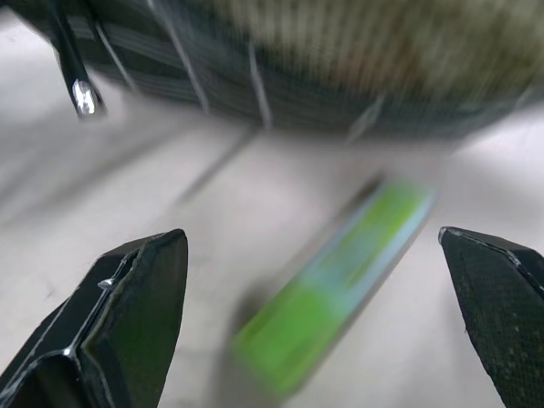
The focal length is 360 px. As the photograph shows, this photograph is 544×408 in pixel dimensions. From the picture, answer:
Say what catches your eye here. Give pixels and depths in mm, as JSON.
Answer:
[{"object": "highlighter", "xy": [335, 289], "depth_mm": 131}]

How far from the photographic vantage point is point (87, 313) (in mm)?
60

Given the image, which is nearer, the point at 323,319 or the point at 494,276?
the point at 494,276

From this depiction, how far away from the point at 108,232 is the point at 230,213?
0.05 m

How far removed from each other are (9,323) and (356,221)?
5.42 inches

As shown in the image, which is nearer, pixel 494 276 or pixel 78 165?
pixel 494 276

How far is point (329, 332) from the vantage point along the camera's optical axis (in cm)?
12.5

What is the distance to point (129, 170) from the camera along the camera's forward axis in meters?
0.18

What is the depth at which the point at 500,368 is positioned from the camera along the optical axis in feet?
0.25

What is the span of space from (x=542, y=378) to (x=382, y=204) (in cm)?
10.5

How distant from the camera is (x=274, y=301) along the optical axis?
0.13 metres

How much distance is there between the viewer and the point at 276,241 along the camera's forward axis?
153mm

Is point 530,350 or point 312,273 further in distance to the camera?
point 312,273

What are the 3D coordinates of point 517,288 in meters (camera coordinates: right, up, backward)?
(0.048, -0.017, -0.070)

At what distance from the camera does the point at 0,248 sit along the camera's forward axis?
146mm

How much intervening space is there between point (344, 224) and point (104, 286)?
113 millimetres

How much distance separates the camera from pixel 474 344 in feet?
0.28

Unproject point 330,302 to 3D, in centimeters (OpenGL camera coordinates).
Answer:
(2.1, -3.5, -12.8)
